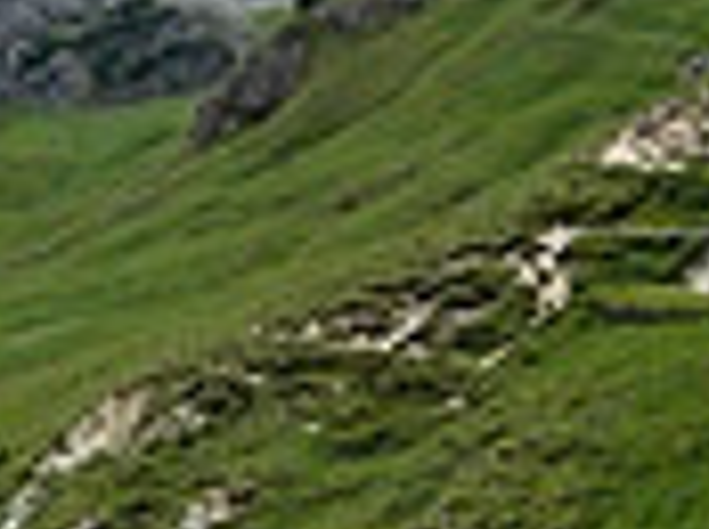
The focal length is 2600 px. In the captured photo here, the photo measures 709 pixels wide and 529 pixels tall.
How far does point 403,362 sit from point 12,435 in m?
13.7

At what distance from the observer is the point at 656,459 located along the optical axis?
5420 centimetres

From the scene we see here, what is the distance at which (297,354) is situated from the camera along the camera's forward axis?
75.3 meters

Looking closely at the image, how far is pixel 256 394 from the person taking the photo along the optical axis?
71868mm

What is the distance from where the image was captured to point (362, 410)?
221 feet

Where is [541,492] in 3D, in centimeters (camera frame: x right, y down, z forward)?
(380, 467, 5427)

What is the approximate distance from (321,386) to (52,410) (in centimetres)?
1326

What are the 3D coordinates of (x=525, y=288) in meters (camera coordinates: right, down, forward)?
(4.89, 0.70, 76.41)

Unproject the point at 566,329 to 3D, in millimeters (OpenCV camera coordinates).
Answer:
(5509, 1711, 69650)

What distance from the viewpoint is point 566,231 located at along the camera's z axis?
81.2 m

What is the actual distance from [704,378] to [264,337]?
2270 cm

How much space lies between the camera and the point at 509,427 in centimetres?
6016

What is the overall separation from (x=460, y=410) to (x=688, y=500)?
13.7 m

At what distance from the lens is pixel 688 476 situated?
173ft

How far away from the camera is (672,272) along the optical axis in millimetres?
75380

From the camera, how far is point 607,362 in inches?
2497
